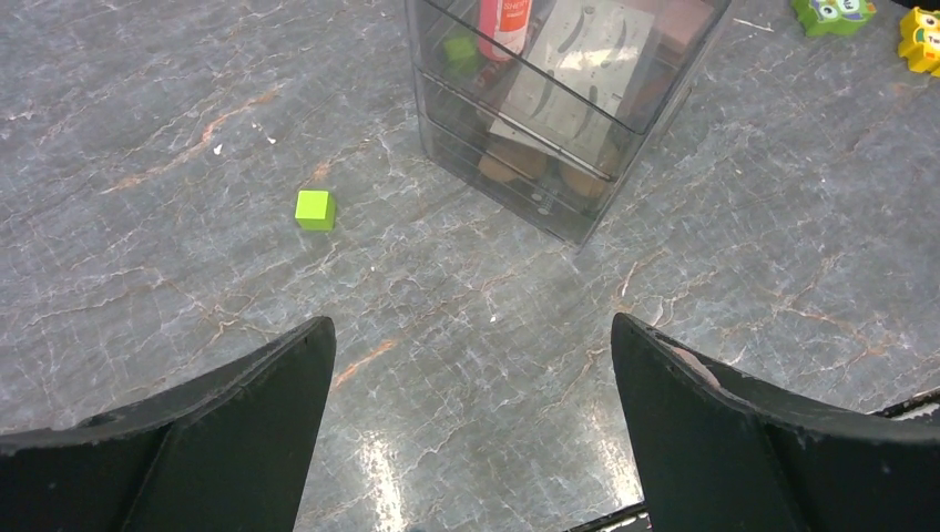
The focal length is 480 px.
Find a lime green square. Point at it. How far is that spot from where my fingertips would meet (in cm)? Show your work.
Where the fingertips would meet: pixel (471, 327), depth ~ 14.9 cm
Lime green square: pixel (315, 213), depth ~ 38.3 cm
Forward = object depth - fingertip depth = 38.3 - 14.9 = 23.4 cm
Right of the fingertips ~ -12.8 cm
Down from the fingertips ~ -6.2 cm
Total distance = sqrt(forward**2 + right**2 + down**2) = sqrt(23.4**2 + (-12.8)**2 + (-6.2)**2) = 27.4 cm
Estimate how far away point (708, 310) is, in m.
0.393
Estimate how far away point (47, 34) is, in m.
0.463
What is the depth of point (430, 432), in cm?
35.3
